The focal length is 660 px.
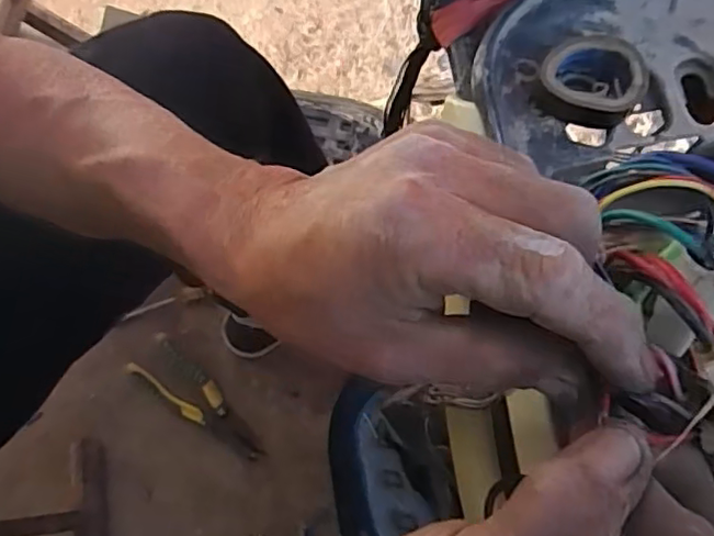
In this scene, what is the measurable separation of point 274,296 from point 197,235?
4.9 centimetres

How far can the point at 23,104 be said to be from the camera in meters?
0.30

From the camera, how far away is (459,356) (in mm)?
209

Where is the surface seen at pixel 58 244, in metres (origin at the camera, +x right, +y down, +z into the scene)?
(-0.240, -0.019, 0.524)

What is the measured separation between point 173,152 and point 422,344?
0.14m

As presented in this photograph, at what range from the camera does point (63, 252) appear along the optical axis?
52.6 centimetres

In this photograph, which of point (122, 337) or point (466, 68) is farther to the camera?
point (122, 337)

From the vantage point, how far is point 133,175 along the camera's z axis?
27.2cm

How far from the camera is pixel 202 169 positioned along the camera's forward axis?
0.27 meters

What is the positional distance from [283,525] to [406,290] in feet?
2.18

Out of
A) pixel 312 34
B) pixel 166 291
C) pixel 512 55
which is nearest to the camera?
pixel 512 55

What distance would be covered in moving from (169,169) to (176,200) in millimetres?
17

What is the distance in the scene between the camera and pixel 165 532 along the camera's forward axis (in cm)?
78.2

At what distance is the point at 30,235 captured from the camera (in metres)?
0.51

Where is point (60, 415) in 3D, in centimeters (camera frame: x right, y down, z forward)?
(-38.3, 19.1, 84.3)

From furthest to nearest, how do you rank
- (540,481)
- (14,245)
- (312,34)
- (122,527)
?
(312,34) > (122,527) > (14,245) > (540,481)

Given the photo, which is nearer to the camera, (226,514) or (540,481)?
(540,481)

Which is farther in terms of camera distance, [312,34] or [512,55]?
[312,34]

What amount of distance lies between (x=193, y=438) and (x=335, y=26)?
65.1cm

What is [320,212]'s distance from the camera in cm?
20.7

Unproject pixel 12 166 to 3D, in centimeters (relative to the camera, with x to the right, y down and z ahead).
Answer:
(-16.5, -4.9, 31.2)

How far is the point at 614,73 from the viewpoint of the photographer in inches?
12.48

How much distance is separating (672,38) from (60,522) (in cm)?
73.3
